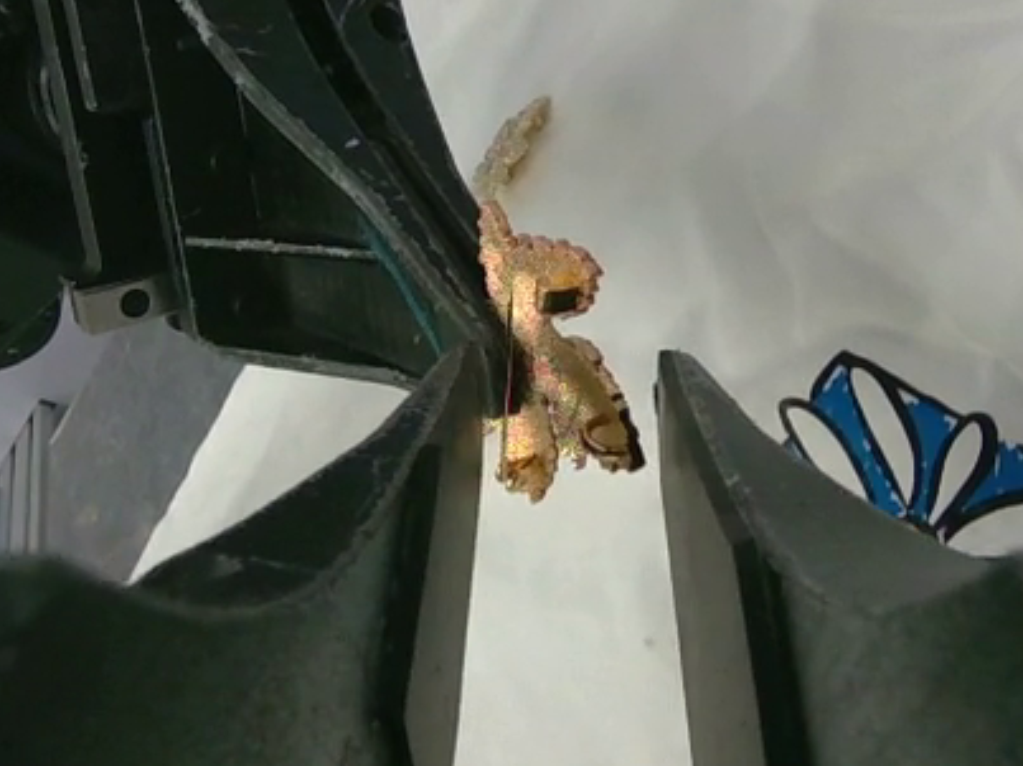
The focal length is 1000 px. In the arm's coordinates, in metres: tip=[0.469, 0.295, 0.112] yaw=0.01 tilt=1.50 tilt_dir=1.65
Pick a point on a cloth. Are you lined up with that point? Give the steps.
Cloth: at (963, 51)
Where the gripper would land if lowered vertically: (882, 519)
Offset right in the image: about 0.045 m
Offset up in the image: about 0.100 m
Image right, in the arm's axes = (cos(yaw), sin(yaw)) = (cos(0.01), sin(0.01)) = (1.000, 0.010)
Image up, in the arm's axes = (-sin(yaw), cos(yaw)) = (-0.010, 1.000)
Move = offset right * image right + offset up * image up = 0.045 * (1.000, 0.010) + 0.100 * (-0.010, 1.000) = (0.044, 0.100) m
Target = tip + move = (0.469, 0.295) + (0.044, 0.100) = (0.513, 0.395) m
Length of the move = sqrt(0.044^2 + 0.100^2) = 0.109 m
Lined up (within 0.02 m)? 0.109 >= 0.02, so no
